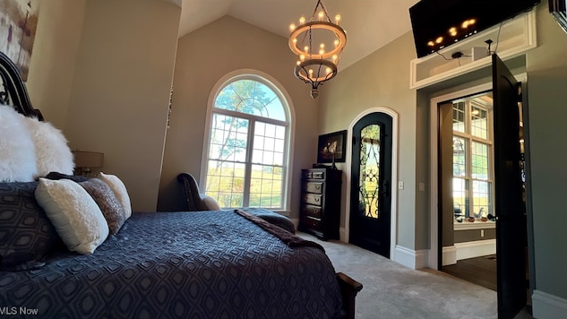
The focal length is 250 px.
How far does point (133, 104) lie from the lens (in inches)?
121

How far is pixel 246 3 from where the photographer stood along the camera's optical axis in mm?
4406

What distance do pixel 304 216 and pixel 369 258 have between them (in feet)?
5.46

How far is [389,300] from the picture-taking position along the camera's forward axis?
2.27 metres

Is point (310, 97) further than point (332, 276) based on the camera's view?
Yes

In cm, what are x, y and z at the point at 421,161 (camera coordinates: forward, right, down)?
(345, 193, 3)

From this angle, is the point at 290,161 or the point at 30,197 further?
the point at 290,161

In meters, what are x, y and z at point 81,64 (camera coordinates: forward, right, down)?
(2.84, -2.33, -1.10)

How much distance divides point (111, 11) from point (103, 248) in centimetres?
317

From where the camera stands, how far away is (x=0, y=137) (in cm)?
123

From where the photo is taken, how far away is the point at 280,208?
5125 millimetres

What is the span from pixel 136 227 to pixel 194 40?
12.4ft

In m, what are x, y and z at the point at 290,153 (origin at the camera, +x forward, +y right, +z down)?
(5.22, 0.15, -0.12)

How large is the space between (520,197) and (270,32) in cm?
484

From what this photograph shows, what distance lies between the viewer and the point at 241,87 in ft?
16.3

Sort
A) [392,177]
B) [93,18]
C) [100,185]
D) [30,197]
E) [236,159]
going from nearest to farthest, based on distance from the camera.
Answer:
[30,197], [100,185], [93,18], [392,177], [236,159]

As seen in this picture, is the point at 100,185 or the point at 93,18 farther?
the point at 93,18

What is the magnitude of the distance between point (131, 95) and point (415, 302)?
3.83 m

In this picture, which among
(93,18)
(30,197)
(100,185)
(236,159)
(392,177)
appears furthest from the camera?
(236,159)

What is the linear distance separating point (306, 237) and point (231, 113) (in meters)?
2.76

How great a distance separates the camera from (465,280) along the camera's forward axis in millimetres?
2866

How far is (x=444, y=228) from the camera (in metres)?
3.52

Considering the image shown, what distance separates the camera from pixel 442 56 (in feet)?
10.7
